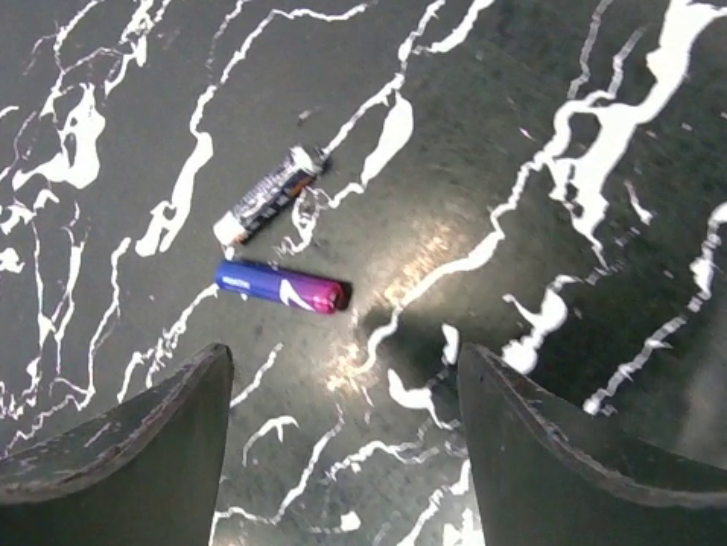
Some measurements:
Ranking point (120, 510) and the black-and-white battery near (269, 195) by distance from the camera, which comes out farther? Farther: the black-and-white battery near (269, 195)
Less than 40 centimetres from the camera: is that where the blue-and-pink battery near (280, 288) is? Yes.
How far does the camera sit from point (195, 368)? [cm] Around 12.1 centimetres.
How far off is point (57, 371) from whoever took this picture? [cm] Point (57, 371) sits about 24.2 centimetres away.
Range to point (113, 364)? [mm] Depth: 229 millimetres.
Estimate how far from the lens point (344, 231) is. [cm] It's roughly 18.9 centimetres from the lens.
